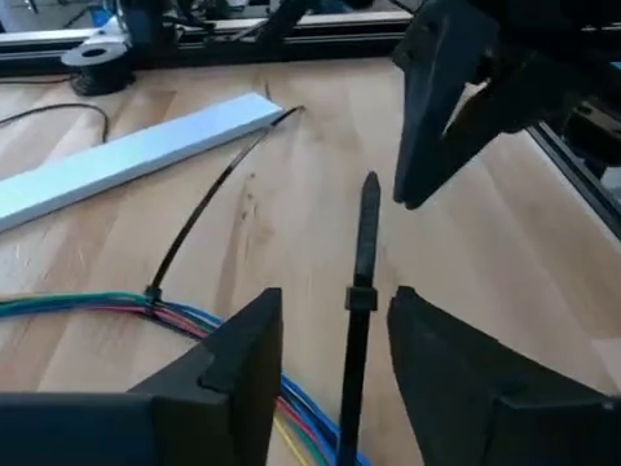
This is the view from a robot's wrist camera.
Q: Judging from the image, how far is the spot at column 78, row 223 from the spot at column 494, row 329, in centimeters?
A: The direct distance between the spot at column 78, row 223 and the spot at column 494, row 329 works out to 26.7 cm.
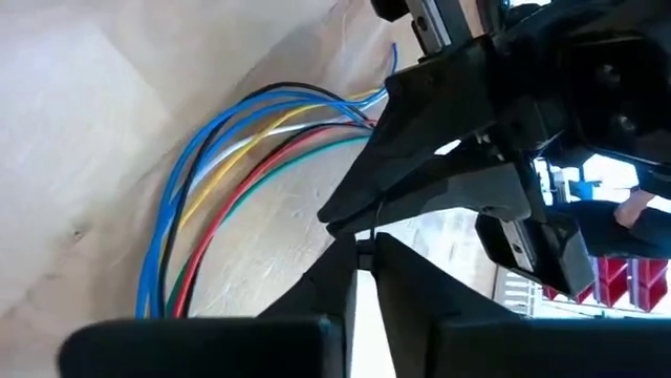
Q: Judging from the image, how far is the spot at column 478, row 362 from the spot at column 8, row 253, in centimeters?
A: The direct distance between the spot at column 478, row 362 and the spot at column 8, row 253 works out to 11.1 cm.
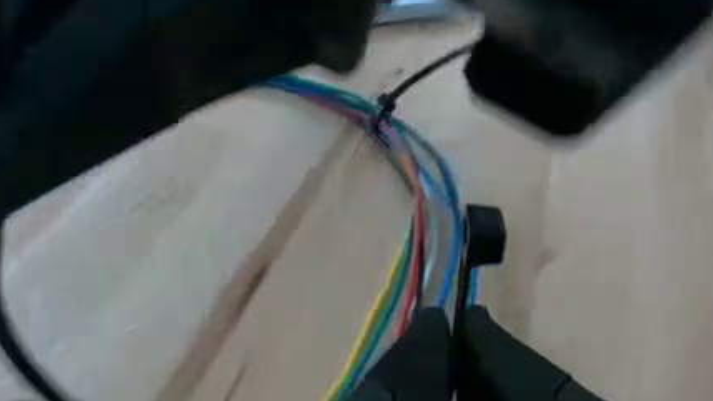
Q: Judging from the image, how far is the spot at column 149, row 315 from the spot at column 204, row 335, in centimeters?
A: The direct distance between the spot at column 149, row 315 and the spot at column 204, row 335 works out to 2.1 cm.
